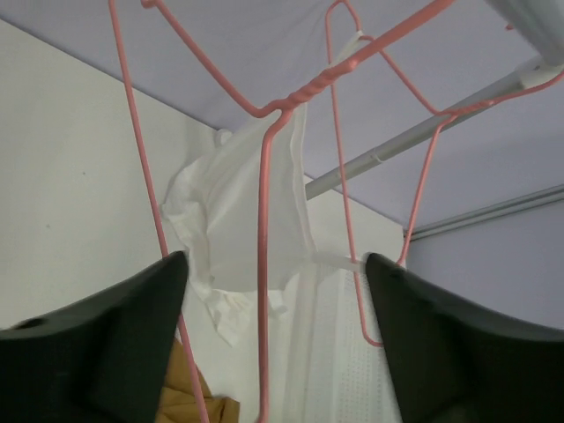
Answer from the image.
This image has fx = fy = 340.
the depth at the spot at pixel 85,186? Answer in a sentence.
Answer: Measured from the camera, the spot at pixel 85,186 is 49.3 cm away.
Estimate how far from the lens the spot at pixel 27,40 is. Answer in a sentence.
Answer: From where the picture was taken, the spot at pixel 27,40 is about 50.3 cm away.
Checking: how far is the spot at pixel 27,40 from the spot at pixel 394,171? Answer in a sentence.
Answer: The spot at pixel 394,171 lies at a distance from the spot at pixel 27,40 of about 71.0 cm.
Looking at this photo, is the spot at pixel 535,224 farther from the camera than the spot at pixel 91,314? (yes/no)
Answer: Yes.
